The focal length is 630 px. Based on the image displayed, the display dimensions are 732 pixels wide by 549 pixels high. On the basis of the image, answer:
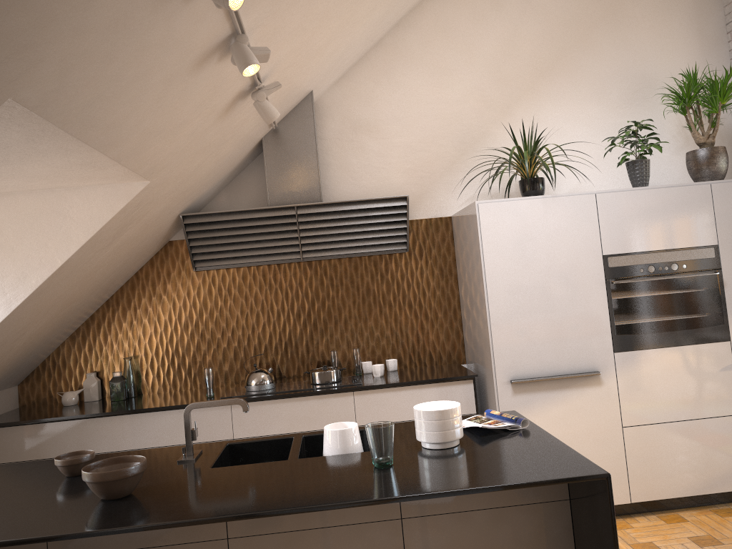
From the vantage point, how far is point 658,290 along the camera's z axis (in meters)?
3.90

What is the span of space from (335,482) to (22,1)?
1654 millimetres

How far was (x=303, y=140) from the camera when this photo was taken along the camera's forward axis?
4.33m

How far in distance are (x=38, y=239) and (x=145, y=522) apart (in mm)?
1949

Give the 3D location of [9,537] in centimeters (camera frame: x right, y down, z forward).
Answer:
(-103, 84, 183)

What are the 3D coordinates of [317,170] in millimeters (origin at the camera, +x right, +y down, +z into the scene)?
(-334, -526, 4322)

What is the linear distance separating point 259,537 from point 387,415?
1842 millimetres

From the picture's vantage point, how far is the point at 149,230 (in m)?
3.96

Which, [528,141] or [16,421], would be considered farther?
[528,141]

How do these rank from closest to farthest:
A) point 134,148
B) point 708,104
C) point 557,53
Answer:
1. point 134,148
2. point 708,104
3. point 557,53

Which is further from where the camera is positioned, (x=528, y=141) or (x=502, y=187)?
(x=502, y=187)

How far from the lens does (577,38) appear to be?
480cm

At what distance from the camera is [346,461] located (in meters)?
2.31

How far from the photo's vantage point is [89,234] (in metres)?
3.28

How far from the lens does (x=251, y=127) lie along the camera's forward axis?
155 inches

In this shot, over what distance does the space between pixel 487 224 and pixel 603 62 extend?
189 cm

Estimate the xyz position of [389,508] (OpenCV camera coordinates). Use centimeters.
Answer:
(8, 91, 220)

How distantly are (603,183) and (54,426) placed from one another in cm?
408

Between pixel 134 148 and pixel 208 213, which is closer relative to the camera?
pixel 134 148

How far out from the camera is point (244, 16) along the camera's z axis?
265 cm

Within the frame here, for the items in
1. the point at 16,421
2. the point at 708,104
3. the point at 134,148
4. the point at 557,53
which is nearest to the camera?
the point at 134,148

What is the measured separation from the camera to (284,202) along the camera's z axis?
430 cm

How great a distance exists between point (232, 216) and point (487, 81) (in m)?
2.14
